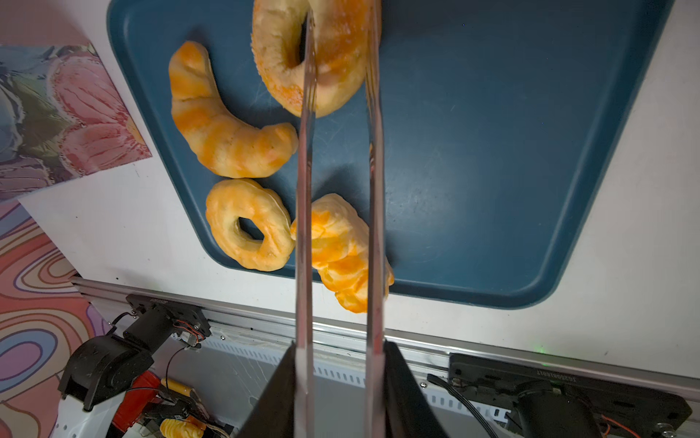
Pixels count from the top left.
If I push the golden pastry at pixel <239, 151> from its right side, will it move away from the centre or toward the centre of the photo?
away from the centre
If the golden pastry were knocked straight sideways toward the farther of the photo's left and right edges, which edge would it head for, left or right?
right
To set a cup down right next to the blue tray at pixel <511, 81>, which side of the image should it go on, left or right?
right
